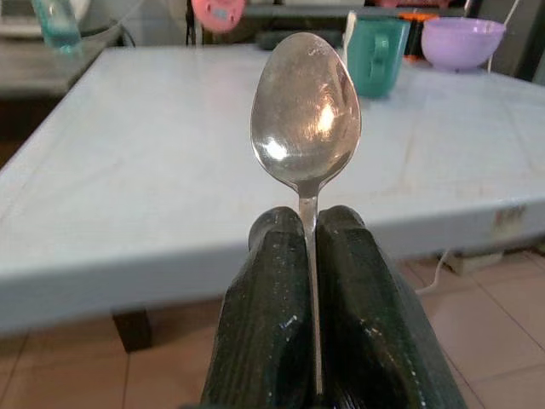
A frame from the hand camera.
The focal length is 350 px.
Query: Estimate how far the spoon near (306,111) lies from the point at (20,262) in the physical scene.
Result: about 0.164 metres
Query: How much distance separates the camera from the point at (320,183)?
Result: about 0.118 metres
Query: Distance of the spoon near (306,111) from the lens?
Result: about 0.118 metres
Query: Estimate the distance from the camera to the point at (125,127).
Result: about 0.352 metres
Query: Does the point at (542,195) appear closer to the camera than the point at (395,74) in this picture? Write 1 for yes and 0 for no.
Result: 1
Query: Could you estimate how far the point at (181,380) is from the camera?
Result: about 0.843 metres
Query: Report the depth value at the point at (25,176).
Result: about 0.257 metres
